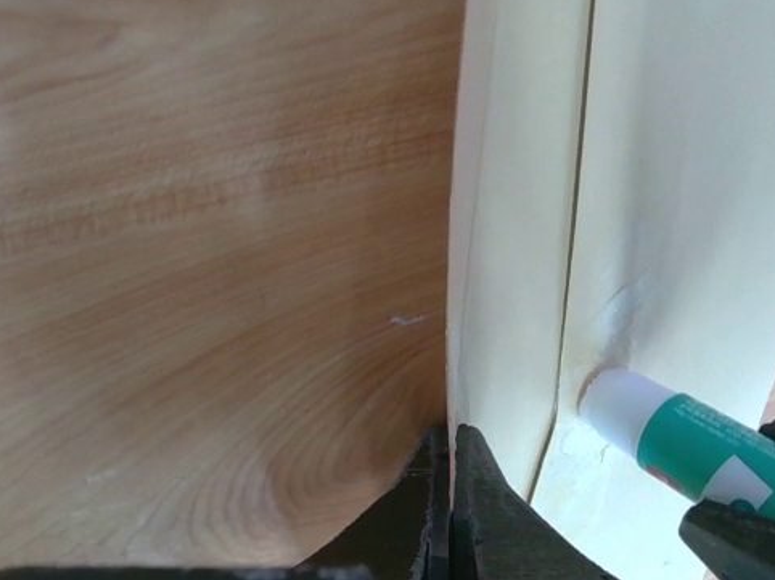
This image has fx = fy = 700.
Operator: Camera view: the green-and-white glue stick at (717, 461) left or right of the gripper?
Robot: Right
